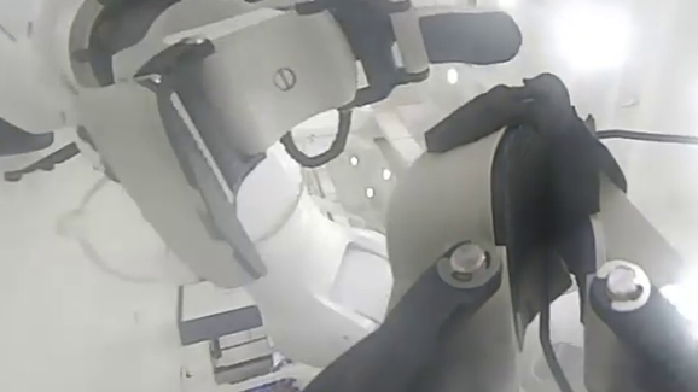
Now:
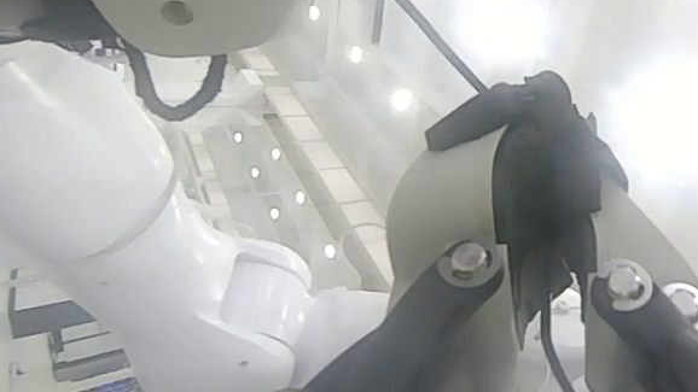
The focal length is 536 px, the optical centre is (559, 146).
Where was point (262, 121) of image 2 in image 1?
[373, 144]
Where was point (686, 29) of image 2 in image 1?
out of view
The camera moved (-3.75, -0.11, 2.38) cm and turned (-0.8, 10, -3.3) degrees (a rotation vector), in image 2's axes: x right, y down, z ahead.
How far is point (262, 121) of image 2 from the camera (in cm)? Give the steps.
Match in image 1: (373, 144)
Lens distortion: small
With the camera's turn undone = (373, 144) rotated by (0.8, -10, 3.3) degrees = (261, 122)
Parallax in x = 261 − 262 = -1 px, too small to triangulate
Estimated depth ≈ 702.8 cm
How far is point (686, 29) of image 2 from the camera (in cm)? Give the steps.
Match in image 1: out of view, so can't triangulate
Estimated depth ≈ 457.1 cm
